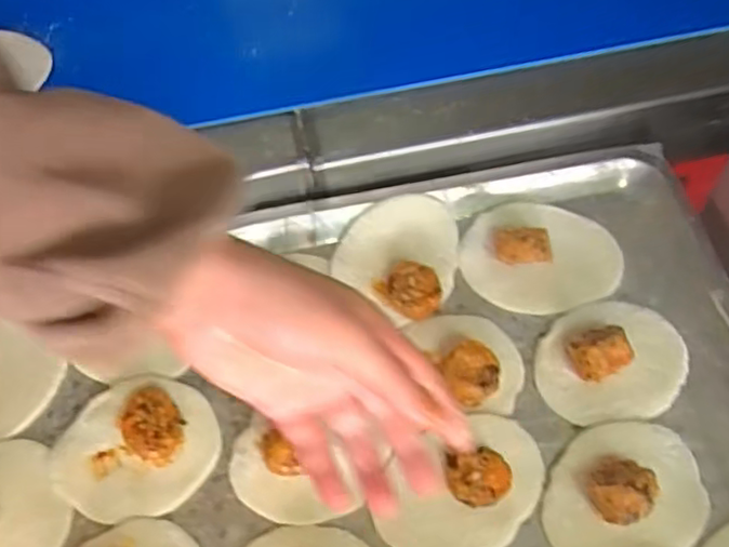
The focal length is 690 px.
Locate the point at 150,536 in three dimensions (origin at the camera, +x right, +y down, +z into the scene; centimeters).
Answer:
(-13.4, 16.5, 43.2)

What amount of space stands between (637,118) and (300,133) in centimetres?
26.4

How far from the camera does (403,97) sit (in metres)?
0.530

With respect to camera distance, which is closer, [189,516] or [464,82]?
[189,516]

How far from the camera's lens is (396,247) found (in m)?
0.516

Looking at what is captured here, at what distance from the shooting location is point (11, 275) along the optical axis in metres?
0.251

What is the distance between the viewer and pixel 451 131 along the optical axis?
52.0cm

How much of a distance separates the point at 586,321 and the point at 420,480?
0.215 meters

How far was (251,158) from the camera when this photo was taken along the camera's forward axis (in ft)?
1.650

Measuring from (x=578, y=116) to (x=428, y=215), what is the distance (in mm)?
139

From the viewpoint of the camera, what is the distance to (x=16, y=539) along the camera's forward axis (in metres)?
0.431

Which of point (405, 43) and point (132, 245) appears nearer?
point (132, 245)

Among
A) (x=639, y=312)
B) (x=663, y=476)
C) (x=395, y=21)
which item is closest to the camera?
(x=663, y=476)

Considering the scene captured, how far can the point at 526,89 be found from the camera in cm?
53.9

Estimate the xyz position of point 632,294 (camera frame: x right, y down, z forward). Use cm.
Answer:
(19.5, 1.5, 50.3)

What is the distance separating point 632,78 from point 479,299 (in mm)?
215

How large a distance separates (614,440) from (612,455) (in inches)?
0.42

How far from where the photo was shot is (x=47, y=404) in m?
0.467

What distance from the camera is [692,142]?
58.3cm

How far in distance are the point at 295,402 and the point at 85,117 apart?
6.01 inches

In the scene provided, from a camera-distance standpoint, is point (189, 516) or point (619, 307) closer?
point (189, 516)

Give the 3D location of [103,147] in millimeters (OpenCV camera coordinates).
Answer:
(-98, -47, 260)

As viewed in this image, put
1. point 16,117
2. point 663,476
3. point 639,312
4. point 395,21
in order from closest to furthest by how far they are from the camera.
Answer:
point 16,117
point 663,476
point 639,312
point 395,21
